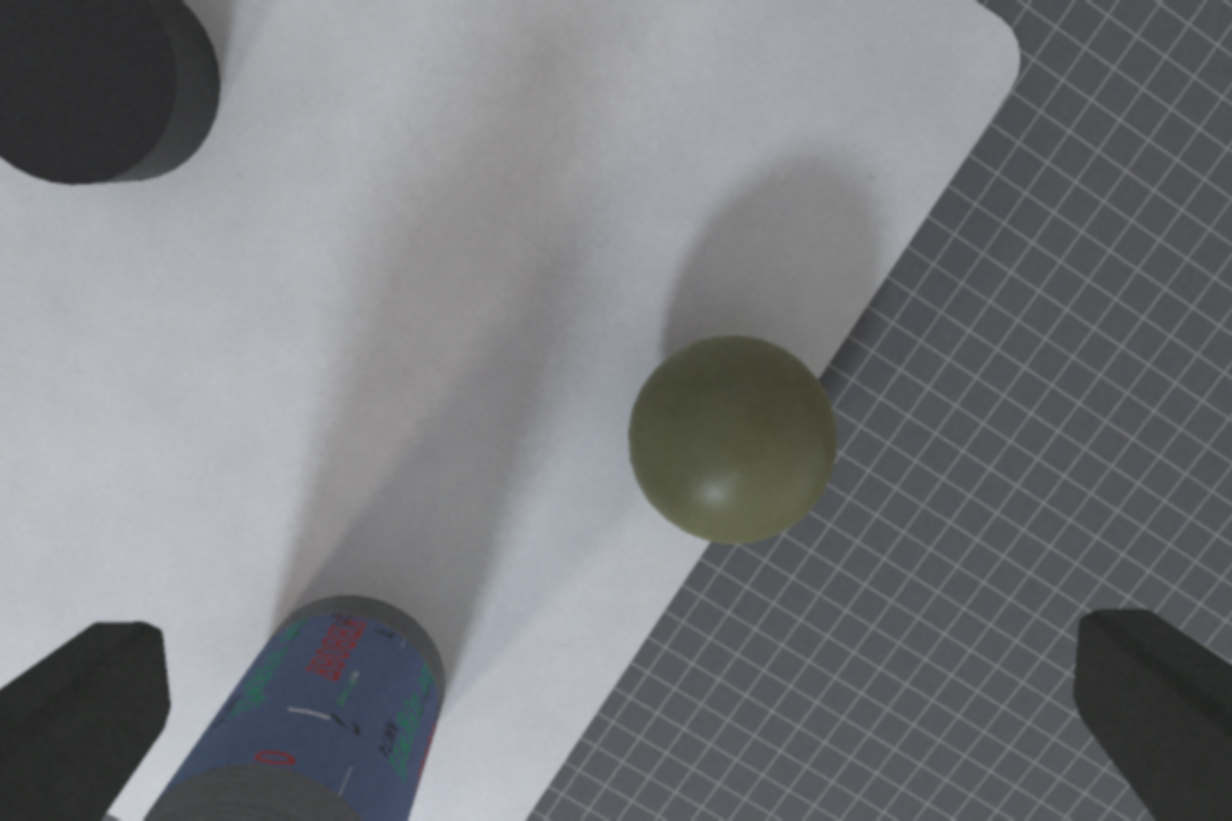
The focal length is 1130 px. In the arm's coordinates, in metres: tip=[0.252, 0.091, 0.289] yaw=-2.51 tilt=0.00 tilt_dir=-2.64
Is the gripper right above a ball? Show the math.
Ball: at (733, 438)
Going straight down, the gripper lands at: (614, 324)
Gap right in the image ≈ 0.028 m
Gap up in the image ≈ -0.021 m
Image right, in the arm's axes = (cos(yaw), sin(yaw)) = (cos(-2.51), sin(-2.51)) = (-0.807, -0.590)
Image up, in the arm's axes = (-sin(yaw), cos(yaw)) = (0.590, -0.807)
Move = gap right × image right + gap up × image up = 0.028 × (-0.807, -0.590) + (-0.021) × (0.590, -0.807) = (-0.035, 0.000) m
Goal = tip + move = (0.252, 0.091) + (-0.035, 0.000) = (0.217, 0.091) m
Distance to move = √((-0.035)² + 0.000²) = 0.035 m
Lined up (within 0.02 m)? 0.035 ≥ 0.02, so no
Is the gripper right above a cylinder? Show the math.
Cylinder: at (86, 86)
Going straight down, the gripper lands at: (614, 324)
Gap right in the image ≈ -0.132 m
Gap up in the image ≈ 0.067 m
Image right, in the arm's axes = (cos(yaw), sin(yaw)) = (cos(-2.51), sin(-2.51)) = (-0.807, -0.590)
Image up, in the arm's axes = (-sin(yaw), cos(yaw)) = (0.590, -0.807)
Move = gap right × image right + gap up × image up = -0.132 × (-0.807, -0.590) + 0.067 × (0.590, -0.807) = (0.146, 0.024) m
Goal = tip + move = (0.252, 0.091) + (0.146, 0.024) = (0.398, 0.115) m
Distance to move = √(0.146² + 0.024²) = 0.148 m
Lined up (within 0.02 m)? 0.148 ≥ 0.02, so no
